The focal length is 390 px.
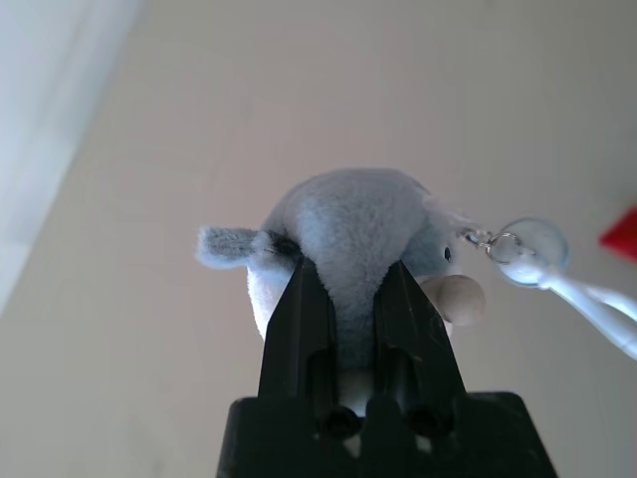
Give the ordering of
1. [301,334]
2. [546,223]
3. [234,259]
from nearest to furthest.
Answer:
[301,334]
[234,259]
[546,223]

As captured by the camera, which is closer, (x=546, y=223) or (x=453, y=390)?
(x=453, y=390)

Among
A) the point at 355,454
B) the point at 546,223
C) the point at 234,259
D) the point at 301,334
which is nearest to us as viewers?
the point at 355,454

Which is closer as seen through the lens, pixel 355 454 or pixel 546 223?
pixel 355 454

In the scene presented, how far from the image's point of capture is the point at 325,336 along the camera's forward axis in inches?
3.46

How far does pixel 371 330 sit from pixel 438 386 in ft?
0.099

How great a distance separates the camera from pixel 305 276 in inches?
4.29

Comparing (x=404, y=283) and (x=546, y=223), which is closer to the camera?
(x=404, y=283)

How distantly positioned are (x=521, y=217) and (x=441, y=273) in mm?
91

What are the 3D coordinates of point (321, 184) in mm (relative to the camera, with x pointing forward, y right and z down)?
(127, 1, -18)

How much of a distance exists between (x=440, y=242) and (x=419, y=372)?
0.059 m

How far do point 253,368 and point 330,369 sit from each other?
0.685ft

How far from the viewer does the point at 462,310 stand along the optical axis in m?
0.111

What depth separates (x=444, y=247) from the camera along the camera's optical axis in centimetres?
12.7

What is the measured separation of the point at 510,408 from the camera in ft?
0.205

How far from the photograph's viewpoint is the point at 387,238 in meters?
0.116

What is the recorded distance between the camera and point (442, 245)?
12.7 cm

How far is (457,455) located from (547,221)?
0.513ft

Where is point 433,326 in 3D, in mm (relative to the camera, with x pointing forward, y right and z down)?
(90, 26, 19)

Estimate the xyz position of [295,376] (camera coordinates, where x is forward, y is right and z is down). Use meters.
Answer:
(0.078, -0.005, 0.027)

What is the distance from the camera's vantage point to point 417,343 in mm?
85

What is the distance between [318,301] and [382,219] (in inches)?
1.36

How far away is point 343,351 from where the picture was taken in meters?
0.101
